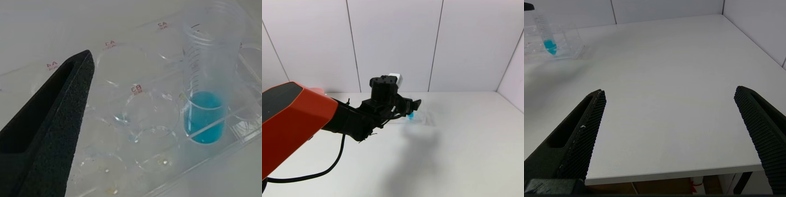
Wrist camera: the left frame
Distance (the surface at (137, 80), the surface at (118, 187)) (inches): 3.5
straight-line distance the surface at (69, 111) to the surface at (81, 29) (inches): 8.3
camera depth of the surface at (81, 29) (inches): 11.6
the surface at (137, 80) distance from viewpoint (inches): 10.5
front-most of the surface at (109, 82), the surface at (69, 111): surface at (69, 111)
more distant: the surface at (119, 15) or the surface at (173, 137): surface at (119, 15)
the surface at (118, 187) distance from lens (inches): 8.9
